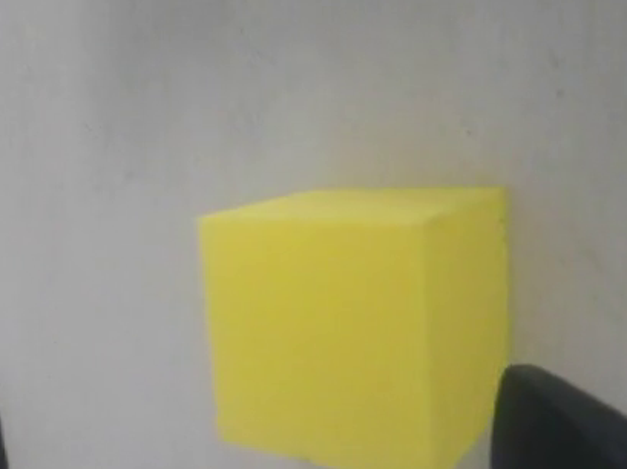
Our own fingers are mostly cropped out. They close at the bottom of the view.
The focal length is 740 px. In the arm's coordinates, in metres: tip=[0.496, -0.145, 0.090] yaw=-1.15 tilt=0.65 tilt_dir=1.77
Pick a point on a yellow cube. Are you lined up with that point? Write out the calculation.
Yellow cube: at (356, 302)
Going straight down, the gripper lands at: (375, 371)
Gap right in the picture ~ -0.006 m
Gap up in the picture ~ 0.015 m
Picture right, in the arm's axes = (cos(yaw), sin(yaw)) = (cos(-1.15), sin(-1.15)) = (0.408, -0.913)
Picture up, in the arm's axes = (-sin(yaw), cos(yaw)) = (0.913, 0.408)
Move = gap right * picture right + gap up * picture up = -0.006 * (0.408, -0.913) + 0.015 * (0.913, 0.408) = (0.011, 0.012) m
Goal = tip + move = (0.496, -0.145) + (0.011, 0.012) = (0.507, -0.133) m
Length of the move = sqrt(0.011**2 + 0.012**2) = 0.016 m
Lined up (within 0.02 m)? 0.016 < 0.02, so yes
